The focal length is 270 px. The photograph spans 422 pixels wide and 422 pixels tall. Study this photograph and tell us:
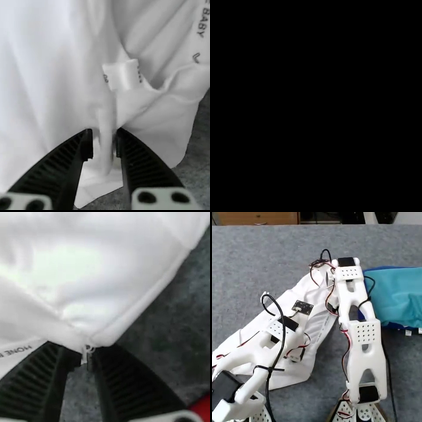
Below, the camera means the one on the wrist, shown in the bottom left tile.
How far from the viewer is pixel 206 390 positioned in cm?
12.6

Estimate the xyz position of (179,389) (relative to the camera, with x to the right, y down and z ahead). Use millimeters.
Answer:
(34, 33, 129)

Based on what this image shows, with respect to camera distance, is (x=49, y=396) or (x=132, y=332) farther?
(x=132, y=332)

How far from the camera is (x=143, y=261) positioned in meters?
0.09

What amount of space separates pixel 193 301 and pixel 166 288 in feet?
0.04

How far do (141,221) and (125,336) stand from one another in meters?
0.05

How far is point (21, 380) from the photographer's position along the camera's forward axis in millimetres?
93

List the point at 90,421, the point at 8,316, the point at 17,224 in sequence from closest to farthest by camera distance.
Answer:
1. the point at 17,224
2. the point at 8,316
3. the point at 90,421

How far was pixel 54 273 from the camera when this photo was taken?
0.10 m

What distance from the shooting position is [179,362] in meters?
0.12

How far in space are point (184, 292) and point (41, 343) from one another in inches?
2.44

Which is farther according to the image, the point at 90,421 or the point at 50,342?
the point at 90,421

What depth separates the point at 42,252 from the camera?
0.301 feet

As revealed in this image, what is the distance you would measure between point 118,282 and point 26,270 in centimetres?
3.3

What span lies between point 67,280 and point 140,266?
0.03 meters

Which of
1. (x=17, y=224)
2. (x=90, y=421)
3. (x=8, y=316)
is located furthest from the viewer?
(x=90, y=421)

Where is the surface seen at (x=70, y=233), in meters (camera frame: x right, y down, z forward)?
(-0.011, -0.027, 0.086)

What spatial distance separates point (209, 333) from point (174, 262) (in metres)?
0.04

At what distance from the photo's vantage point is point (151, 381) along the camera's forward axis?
0.09 m

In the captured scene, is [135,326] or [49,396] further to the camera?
[135,326]

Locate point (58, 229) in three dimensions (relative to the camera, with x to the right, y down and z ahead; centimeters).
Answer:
(-1.5, -2.8, 8.6)

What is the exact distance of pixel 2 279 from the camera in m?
0.10

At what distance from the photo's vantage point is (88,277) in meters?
0.09
